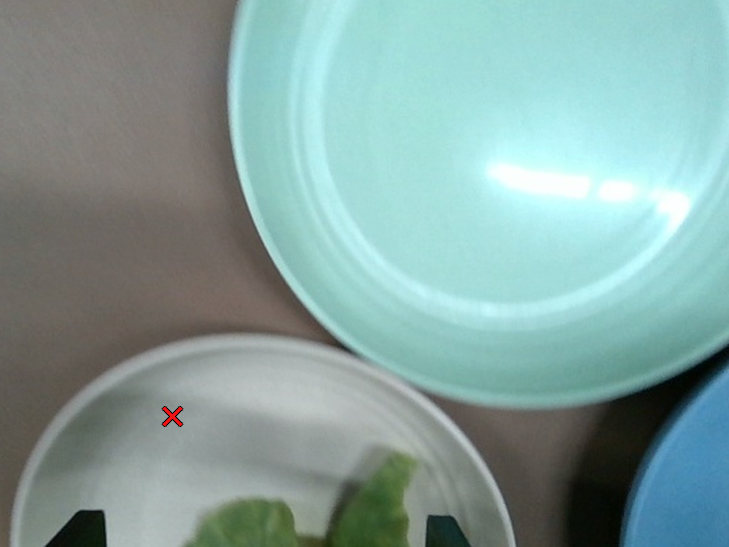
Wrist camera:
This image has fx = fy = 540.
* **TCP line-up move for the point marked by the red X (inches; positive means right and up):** (-1.6, +1.0)
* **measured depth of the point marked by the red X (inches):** 8.4
